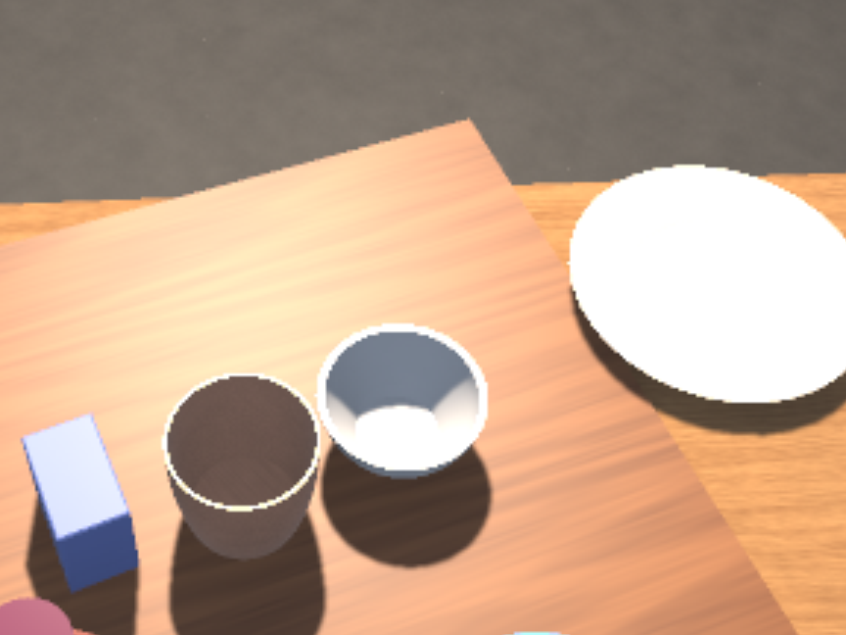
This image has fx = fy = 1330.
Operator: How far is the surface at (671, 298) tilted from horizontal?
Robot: 0 degrees
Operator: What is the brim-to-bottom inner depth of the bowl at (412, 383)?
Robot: 3cm
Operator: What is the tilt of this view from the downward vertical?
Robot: 36 degrees
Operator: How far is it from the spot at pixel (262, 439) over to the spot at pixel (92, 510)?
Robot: 10cm
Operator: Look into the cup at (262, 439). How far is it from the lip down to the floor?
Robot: 6cm
